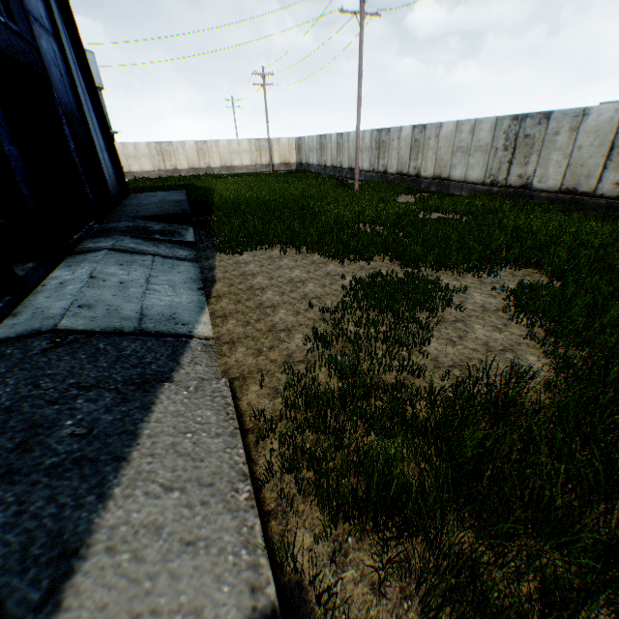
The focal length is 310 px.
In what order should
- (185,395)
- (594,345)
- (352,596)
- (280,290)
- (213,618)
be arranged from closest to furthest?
(213,618) < (352,596) < (185,395) < (594,345) < (280,290)

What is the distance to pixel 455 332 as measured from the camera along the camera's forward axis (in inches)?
211

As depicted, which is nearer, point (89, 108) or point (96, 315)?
point (96, 315)

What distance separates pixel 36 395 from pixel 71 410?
0.49 metres

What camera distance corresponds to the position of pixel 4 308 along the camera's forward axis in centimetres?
510

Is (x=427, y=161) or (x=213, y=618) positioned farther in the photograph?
(x=427, y=161)

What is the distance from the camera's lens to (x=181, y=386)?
3912 mm

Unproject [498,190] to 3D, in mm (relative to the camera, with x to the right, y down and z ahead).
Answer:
(9059, -5723, 14828)

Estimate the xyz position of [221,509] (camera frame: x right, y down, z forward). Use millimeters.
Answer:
(-743, 1696, 2629)

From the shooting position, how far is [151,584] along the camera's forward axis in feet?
6.88

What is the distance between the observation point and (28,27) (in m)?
8.80

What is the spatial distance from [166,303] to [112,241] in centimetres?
431

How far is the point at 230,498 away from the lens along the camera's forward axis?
272 cm

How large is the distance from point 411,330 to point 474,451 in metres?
2.44

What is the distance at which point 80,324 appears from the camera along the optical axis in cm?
480

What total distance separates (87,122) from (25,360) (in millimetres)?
13583

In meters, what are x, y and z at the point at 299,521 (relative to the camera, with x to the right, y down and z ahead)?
(-0.09, 1.88, 2.75)

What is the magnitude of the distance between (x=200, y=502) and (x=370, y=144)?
85.9ft

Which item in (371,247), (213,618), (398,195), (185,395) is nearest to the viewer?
(213,618)

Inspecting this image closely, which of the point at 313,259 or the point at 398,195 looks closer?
the point at 313,259

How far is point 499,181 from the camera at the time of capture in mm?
14734

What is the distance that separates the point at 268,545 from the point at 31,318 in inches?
196

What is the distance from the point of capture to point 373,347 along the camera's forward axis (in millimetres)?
5031
